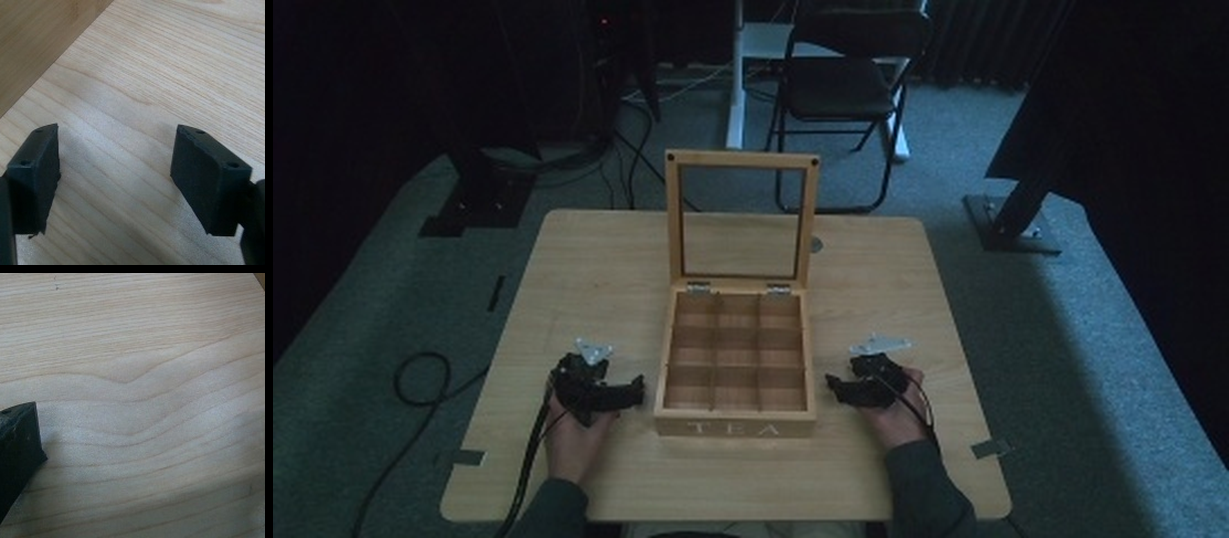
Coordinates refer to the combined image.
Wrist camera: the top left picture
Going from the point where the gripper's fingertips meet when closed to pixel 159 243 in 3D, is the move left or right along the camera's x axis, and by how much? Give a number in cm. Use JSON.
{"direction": "right", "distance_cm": 2.1}

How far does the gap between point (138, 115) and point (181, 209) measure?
0.155ft

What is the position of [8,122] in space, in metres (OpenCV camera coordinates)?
(-0.061, -0.005, 0.110)

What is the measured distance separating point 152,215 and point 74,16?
0.11 meters

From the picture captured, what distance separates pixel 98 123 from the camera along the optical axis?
117 mm

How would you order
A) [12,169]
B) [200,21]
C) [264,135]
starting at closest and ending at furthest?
[12,169], [264,135], [200,21]

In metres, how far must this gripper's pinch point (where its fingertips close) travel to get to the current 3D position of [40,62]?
0.06

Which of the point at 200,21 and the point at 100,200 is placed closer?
the point at 100,200

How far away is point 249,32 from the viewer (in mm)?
156

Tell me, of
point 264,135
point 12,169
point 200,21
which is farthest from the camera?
point 200,21

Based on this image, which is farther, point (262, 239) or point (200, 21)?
point (200, 21)

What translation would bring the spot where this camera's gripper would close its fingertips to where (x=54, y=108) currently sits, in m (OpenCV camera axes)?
(-0.029, -0.018, 0.004)

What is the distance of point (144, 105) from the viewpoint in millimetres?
125

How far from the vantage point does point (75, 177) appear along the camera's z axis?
10.5 centimetres

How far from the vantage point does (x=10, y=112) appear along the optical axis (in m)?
0.11

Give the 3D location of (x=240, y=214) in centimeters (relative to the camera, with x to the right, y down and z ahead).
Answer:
(3.0, 2.4, 7.5)

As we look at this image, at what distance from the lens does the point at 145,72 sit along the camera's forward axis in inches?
5.26

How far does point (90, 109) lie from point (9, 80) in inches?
1.60

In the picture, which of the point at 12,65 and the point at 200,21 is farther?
the point at 200,21

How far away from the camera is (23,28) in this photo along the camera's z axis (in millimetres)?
95

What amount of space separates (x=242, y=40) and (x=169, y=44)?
44 millimetres

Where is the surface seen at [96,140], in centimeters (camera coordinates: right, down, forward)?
(-1.7, 0.4, 11.3)

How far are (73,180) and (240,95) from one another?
9.6cm

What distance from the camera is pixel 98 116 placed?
11.9 cm

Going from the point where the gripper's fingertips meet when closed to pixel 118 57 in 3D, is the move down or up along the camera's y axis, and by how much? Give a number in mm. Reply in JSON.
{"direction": "up", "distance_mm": 48}

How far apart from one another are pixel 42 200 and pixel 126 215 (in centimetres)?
4.4

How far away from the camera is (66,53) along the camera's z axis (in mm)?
132
